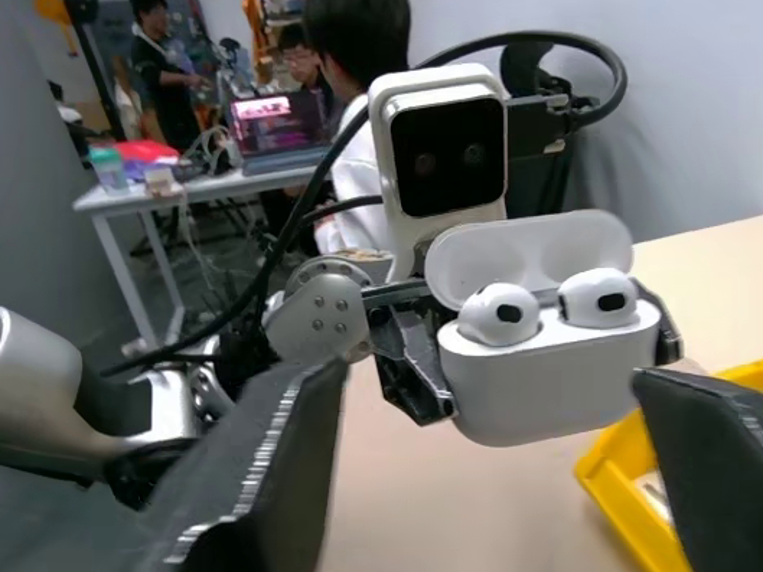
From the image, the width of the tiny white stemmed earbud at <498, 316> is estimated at 1.7 cm.
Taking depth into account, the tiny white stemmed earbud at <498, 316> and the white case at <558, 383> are 2.1 cm apart.
